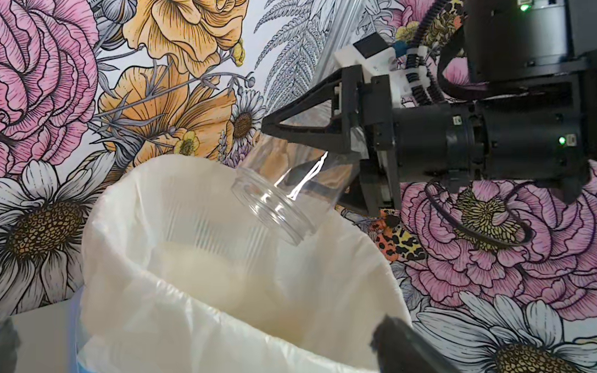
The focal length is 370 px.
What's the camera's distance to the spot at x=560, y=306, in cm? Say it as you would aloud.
seventy-three centimetres

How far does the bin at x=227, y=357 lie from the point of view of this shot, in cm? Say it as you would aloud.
twenty-two centimetres

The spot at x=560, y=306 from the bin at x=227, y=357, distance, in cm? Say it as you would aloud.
sixty-eight centimetres

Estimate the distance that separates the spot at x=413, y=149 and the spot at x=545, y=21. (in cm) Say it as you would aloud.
eleven centimetres

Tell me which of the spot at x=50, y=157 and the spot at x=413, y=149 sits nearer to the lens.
the spot at x=413, y=149

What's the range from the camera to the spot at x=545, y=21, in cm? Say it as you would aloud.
twenty-eight centimetres

